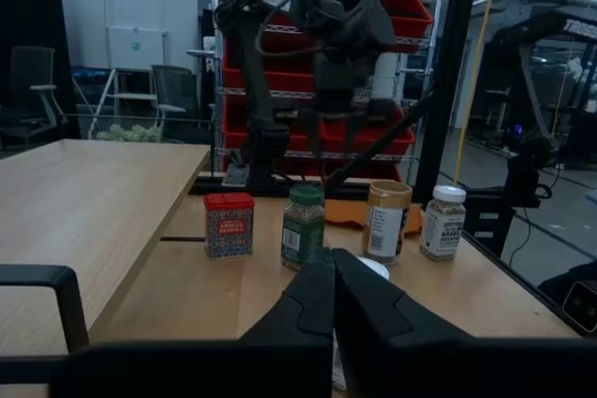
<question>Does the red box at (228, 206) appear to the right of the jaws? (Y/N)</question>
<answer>N</answer>
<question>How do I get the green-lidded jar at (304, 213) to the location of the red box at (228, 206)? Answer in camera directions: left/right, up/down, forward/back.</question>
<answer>10.2 cm to the left, 1.0 cm up, 2.3 cm forward</answer>
